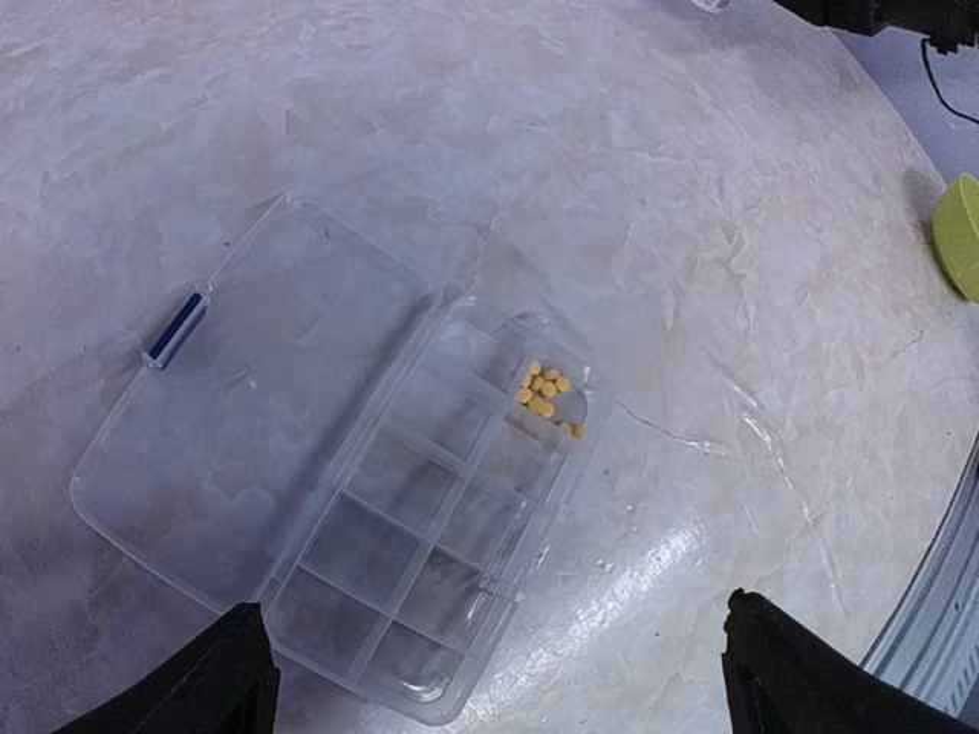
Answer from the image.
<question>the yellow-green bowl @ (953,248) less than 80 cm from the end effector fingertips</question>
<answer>Yes.</answer>
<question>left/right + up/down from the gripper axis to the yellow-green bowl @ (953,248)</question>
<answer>35.1 cm to the right and 3.8 cm up.</answer>
